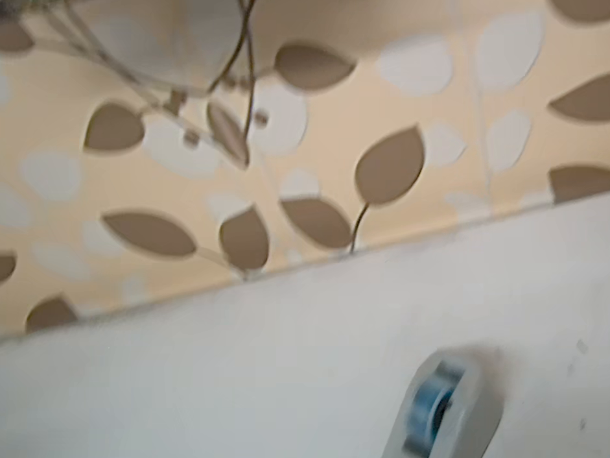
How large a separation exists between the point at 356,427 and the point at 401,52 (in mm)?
347

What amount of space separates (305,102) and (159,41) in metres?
0.148

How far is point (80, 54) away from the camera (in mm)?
534

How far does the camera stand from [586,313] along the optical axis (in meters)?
0.317

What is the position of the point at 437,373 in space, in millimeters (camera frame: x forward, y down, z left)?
(293, 96, -94)

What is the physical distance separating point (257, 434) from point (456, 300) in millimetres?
211

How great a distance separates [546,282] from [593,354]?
89 millimetres

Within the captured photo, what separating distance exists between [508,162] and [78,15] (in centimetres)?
46.5

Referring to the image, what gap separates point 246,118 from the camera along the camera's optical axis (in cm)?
53.3

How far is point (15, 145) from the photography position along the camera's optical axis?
2.017 ft

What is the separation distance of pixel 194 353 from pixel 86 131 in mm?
263

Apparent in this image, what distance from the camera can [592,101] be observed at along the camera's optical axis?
426 millimetres

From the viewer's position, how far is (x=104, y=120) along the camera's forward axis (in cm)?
57.1

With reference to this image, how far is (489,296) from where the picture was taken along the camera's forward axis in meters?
0.385

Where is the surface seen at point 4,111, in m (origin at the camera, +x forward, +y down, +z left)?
(0.592, -0.117, 0.304)

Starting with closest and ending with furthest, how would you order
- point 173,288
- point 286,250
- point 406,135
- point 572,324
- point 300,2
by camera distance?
point 572,324 < point 300,2 < point 406,135 < point 286,250 < point 173,288

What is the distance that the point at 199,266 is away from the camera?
0.666 metres

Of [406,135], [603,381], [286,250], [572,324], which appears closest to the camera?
[603,381]

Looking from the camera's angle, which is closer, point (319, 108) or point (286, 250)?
point (319, 108)

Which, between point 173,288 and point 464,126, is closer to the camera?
point 464,126

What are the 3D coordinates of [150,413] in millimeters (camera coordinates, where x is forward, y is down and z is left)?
(486, 172, 142)

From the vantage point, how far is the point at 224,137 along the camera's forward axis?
552mm

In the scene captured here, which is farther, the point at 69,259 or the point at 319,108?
the point at 69,259
